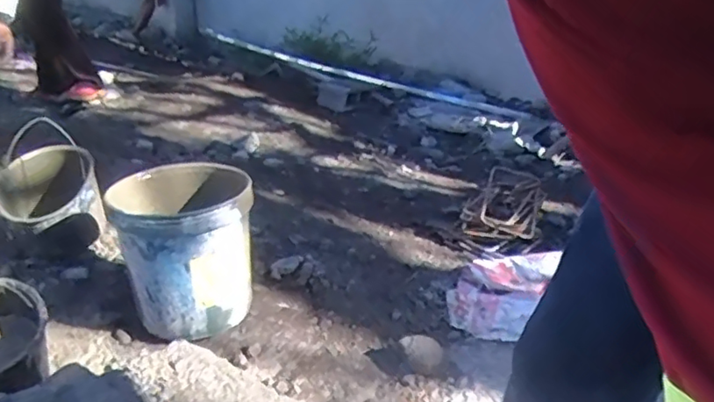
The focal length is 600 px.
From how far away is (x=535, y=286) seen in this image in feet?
5.699

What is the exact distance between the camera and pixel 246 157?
9.136 ft

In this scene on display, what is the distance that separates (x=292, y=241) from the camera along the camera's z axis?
1.908 meters

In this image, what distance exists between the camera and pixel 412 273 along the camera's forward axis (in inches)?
70.03

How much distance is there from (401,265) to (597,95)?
166.3cm

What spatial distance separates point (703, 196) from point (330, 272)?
1.560 m

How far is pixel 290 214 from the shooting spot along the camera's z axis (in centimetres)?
216.6

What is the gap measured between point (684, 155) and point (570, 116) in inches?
1.56

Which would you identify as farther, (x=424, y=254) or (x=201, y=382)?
(x=424, y=254)

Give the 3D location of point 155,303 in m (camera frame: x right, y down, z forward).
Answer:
(-0.448, 0.227, 1.327)

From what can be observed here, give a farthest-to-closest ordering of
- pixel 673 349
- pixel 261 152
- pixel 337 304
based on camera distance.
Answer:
pixel 261 152, pixel 337 304, pixel 673 349

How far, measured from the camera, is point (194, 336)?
4.505ft

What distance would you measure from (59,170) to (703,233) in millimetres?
1814

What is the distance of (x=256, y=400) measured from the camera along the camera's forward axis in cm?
105.7

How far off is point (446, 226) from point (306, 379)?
3.564 feet

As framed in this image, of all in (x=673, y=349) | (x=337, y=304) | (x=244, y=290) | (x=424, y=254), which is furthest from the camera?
(x=424, y=254)

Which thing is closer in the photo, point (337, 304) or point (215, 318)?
point (215, 318)

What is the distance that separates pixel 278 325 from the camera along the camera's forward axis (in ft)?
4.855

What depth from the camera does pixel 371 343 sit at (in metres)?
1.442

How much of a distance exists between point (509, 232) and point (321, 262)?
692 mm

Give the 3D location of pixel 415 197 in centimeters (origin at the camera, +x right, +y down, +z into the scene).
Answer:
(25.7, -1.4, 263.0)

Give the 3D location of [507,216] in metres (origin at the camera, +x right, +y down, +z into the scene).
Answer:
(0.528, 0.054, 2.095)

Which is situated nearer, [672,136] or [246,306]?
[672,136]
